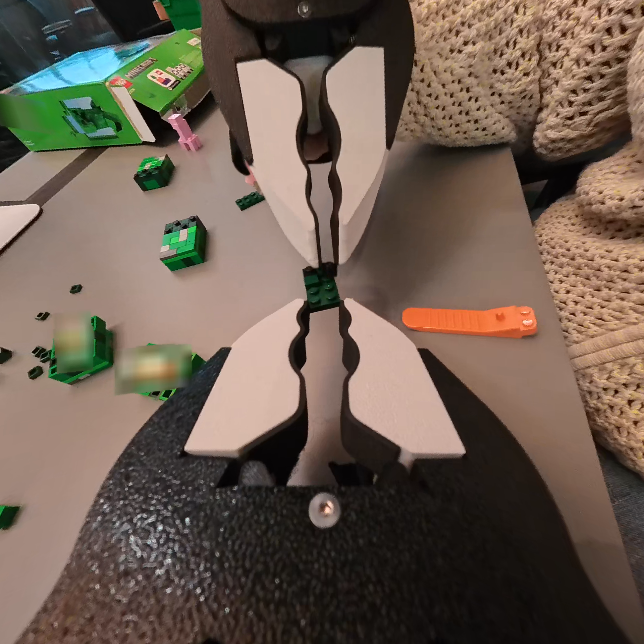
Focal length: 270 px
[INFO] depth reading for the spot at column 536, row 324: 5.9 inches
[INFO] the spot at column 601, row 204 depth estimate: 7.3 inches
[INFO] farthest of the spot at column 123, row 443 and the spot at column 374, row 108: the spot at column 123, row 443
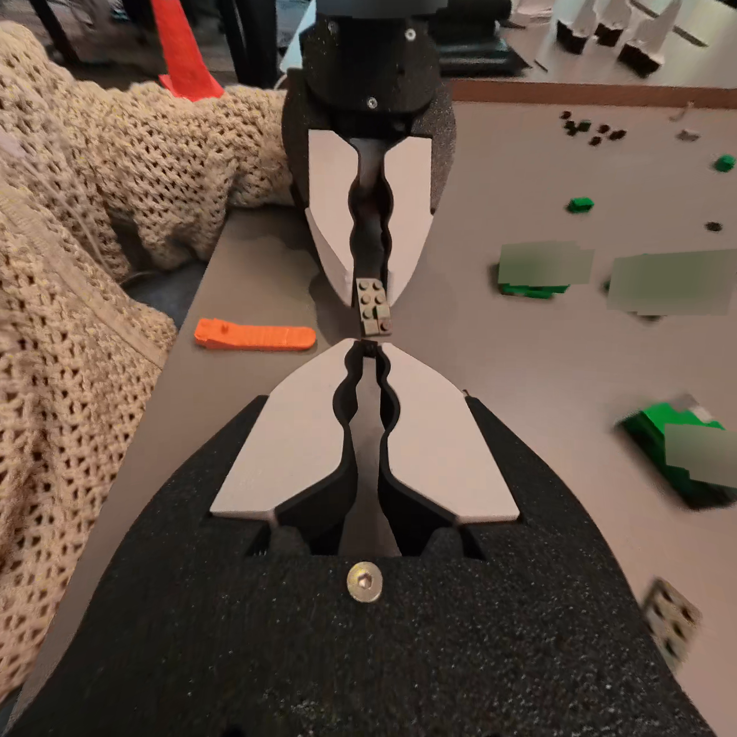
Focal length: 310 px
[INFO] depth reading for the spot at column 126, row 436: 7.6 inches
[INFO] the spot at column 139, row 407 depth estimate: 7.9 inches
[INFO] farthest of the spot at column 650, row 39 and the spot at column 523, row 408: the spot at column 650, row 39
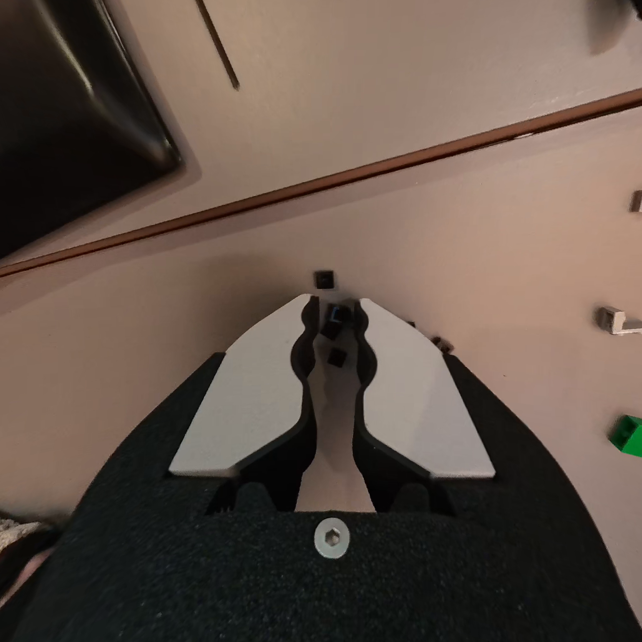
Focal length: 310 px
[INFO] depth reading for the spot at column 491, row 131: 4.1 inches
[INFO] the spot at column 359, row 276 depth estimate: 5.7 inches
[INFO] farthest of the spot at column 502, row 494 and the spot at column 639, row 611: the spot at column 639, row 611
